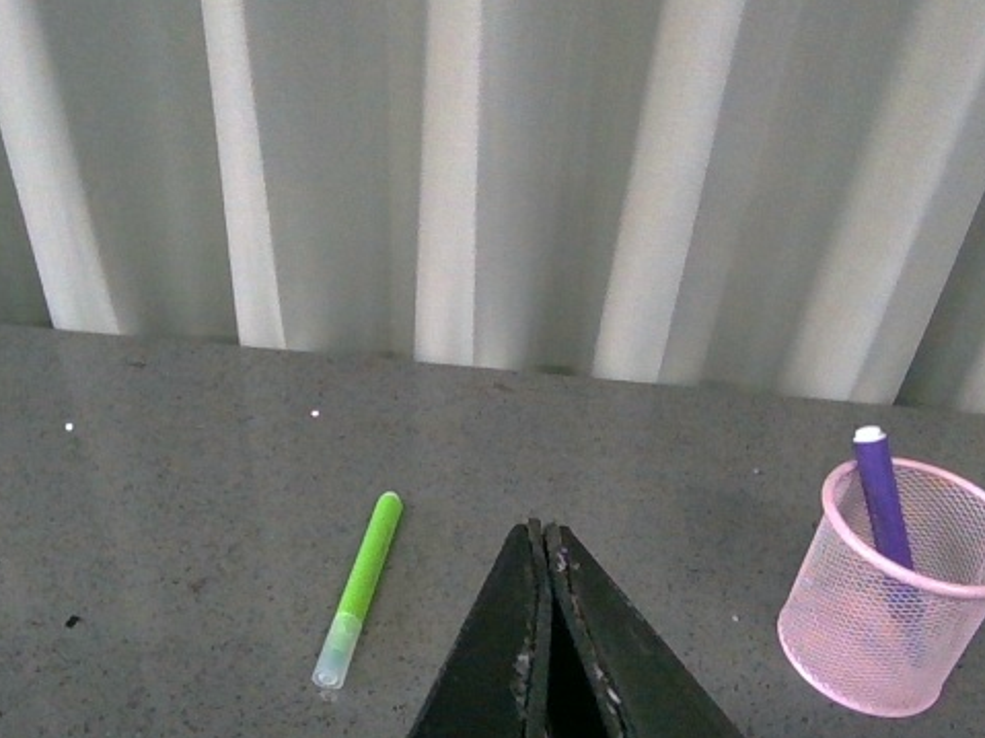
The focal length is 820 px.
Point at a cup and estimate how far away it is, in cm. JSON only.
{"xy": [905, 584], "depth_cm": 35.1}
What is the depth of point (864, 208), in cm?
57.7
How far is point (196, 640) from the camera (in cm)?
41.6
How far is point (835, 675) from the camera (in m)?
0.398
